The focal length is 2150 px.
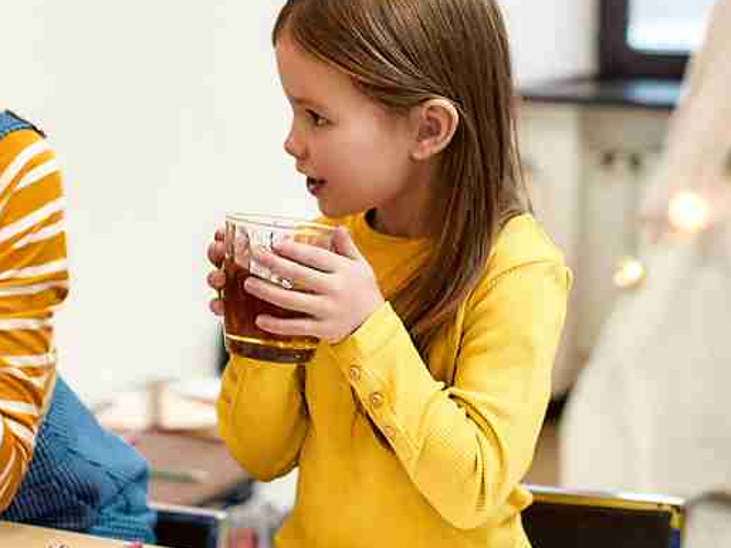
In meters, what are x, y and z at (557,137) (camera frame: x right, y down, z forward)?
(0.44, -0.32, 4.98)

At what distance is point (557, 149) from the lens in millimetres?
4981

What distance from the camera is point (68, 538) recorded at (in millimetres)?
1597

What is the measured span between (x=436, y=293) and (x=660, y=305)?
2396 millimetres

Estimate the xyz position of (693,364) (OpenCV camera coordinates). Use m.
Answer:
(0.63, 0.17, 4.16)

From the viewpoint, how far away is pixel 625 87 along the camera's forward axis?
509 cm

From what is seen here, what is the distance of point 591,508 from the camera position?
1.76 m

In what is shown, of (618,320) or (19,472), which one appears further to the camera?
(618,320)

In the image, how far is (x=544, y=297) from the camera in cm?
162

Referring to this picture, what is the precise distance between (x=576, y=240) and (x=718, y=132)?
49.5 inches

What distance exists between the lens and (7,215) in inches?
66.6

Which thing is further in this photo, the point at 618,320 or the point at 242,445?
the point at 618,320

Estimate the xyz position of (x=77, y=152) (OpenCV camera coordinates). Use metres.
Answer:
(-0.47, -0.20, 3.51)

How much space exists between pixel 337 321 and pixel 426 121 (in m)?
0.23

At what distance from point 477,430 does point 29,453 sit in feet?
1.19

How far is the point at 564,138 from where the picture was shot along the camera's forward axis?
16.3 feet

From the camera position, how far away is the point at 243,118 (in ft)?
13.1

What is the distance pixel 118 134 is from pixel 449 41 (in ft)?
6.74

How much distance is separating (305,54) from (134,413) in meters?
2.07

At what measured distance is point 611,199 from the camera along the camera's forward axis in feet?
16.7
